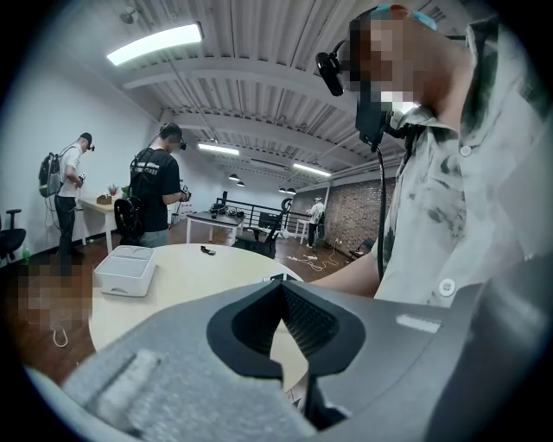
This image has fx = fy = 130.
If I'm looking through this camera, how far away is the point at (263, 192)?
(A) 7.73 metres
(B) 5.12 metres

B

If I'm looking through this camera, how far away is the point at (311, 170)?
(A) 6.30 metres
(B) 3.75 metres

B

If I'm looking through this camera, how far away is the point at (302, 157)?
(A) 4.35 metres
(B) 7.14 metres

A

If I'm looking through this camera, how far away is the point at (177, 234)?
(A) 4.25 metres
(B) 2.59 metres
(C) 6.99 metres
(D) 11.49 metres

B

If I'm looking through this camera, how far away is the point at (217, 228)?
(A) 3.86 metres
(B) 7.04 metres
(C) 12.85 metres
(D) 2.11 metres

A

If I'm looking through this camera, how far away is the point at (228, 172)?
(A) 7.02 metres
(B) 2.38 metres
(C) 4.90 metres
(D) 3.42 metres

C

what is distance of the point at (208, 213) to the camera
(A) 3.29 metres
(B) 2.12 metres
(C) 5.10 metres

B

Between the point at (208, 213) and the point at (177, 234), how far is it?
(A) 0.82 metres
(B) 1.29 metres

B

